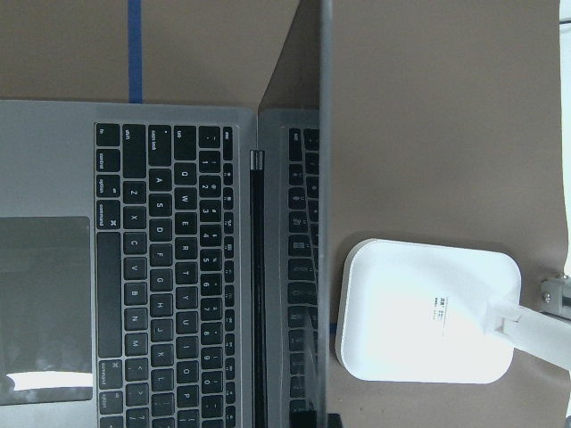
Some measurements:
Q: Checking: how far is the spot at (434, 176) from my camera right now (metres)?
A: I'd say 0.375 metres.
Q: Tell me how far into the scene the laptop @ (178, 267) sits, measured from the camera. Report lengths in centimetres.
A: Around 32.3 centimetres.
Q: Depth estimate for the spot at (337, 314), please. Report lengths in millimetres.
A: About 358 millimetres.
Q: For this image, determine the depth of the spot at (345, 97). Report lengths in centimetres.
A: It's 35.7 centimetres away.
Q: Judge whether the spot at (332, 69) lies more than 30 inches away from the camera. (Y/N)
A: N
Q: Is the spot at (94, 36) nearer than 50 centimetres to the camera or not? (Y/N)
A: Y
